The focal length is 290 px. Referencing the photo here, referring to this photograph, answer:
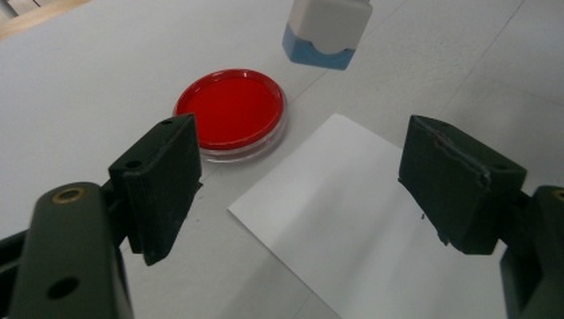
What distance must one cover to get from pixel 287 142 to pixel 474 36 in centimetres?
20.3

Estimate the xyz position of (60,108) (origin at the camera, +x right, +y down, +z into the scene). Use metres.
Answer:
(-0.179, -0.042, 0.232)

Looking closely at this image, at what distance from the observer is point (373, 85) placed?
0.740ft

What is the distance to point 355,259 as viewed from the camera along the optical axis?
149 mm

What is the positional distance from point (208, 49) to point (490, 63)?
24.2 centimetres

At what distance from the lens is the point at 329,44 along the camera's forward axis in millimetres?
99

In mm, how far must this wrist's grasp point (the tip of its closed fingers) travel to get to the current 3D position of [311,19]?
44

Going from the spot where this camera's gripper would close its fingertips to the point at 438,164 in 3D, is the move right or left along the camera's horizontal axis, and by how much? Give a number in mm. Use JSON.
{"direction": "right", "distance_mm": 34}

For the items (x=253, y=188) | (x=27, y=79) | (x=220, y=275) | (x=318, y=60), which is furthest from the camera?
(x=27, y=79)

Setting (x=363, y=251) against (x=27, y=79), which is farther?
(x=27, y=79)

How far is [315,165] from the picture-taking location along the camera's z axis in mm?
185

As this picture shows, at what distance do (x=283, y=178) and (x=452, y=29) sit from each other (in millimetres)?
220

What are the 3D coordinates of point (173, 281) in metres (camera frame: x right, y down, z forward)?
(-0.056, 0.063, 0.149)

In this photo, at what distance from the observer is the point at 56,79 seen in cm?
25.4

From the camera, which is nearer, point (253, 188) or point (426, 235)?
point (426, 235)

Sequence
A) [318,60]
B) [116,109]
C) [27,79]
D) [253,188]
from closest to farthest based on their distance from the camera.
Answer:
[318,60], [253,188], [116,109], [27,79]

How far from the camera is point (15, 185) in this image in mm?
190

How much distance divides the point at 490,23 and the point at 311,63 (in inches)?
10.29

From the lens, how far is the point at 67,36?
294mm

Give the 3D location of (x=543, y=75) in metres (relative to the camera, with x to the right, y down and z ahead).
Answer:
(0.202, -0.066, 0.222)

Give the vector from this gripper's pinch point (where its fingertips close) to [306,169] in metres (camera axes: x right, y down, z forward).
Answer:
(0.011, 0.011, 0.076)

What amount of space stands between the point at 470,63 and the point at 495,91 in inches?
1.37

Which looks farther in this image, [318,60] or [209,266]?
[209,266]

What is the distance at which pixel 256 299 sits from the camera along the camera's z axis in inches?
5.57

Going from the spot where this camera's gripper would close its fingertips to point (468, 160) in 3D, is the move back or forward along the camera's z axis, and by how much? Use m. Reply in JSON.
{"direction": "back", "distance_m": 0.046}

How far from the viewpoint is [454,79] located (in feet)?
0.738

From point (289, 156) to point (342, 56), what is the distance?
0.095 metres
